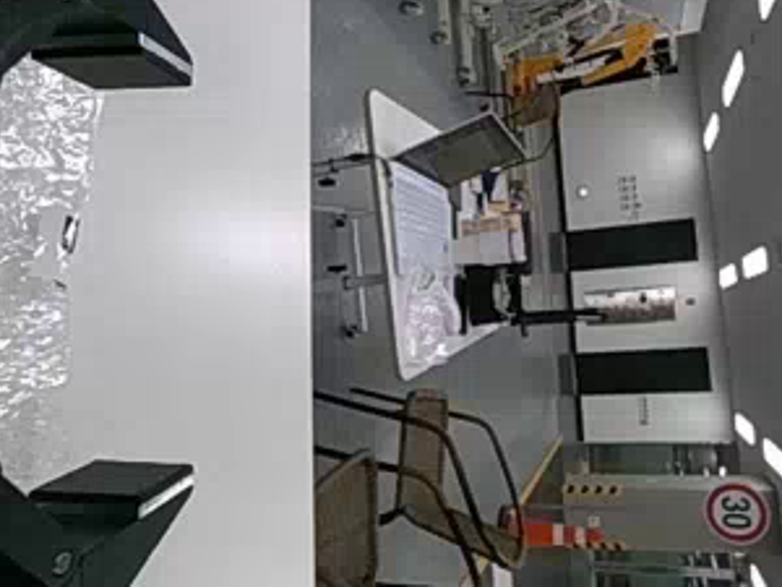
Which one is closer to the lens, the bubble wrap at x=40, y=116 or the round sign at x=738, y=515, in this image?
I'd say the bubble wrap.
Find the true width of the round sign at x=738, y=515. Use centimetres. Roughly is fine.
47 centimetres, roughly.
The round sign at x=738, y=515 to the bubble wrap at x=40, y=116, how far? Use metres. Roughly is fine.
Approximately 4.88 metres.
